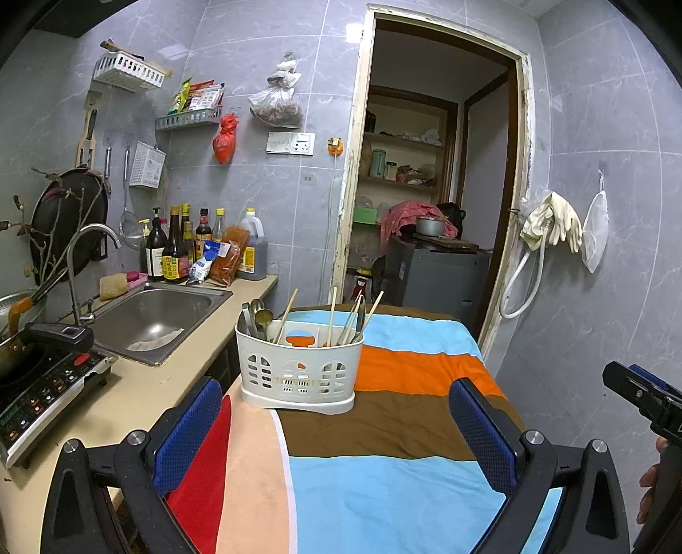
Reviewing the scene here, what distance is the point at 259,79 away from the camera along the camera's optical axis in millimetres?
822

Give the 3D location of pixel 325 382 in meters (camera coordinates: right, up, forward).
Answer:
(-0.022, -0.151, 0.372)

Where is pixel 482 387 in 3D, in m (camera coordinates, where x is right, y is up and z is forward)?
(0.300, -0.226, 0.485)

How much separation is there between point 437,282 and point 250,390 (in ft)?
4.040

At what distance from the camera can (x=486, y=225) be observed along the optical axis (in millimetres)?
1527

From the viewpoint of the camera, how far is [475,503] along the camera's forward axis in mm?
218

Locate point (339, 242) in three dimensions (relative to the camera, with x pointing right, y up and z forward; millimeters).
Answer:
(-7, 128, 1006)

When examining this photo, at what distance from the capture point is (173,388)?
37.0cm

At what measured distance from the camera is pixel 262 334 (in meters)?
0.402

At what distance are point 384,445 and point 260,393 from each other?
0.662 ft

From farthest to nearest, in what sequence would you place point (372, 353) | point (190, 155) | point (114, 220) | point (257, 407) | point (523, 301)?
point (523, 301)
point (190, 155)
point (114, 220)
point (372, 353)
point (257, 407)

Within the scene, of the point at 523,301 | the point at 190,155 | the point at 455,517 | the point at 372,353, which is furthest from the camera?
the point at 523,301

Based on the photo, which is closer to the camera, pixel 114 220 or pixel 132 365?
pixel 132 365

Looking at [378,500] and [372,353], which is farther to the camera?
[372,353]

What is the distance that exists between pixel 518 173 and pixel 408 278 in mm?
772

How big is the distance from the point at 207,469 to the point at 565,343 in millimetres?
1079

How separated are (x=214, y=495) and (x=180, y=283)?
2.562ft

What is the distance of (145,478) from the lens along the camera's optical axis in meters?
0.043

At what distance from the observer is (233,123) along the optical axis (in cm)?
83.5

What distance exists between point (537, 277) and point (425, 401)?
2.635 feet

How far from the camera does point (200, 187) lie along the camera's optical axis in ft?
3.084

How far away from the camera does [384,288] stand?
6.034 ft

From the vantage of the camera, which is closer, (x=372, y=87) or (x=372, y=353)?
(x=372, y=353)
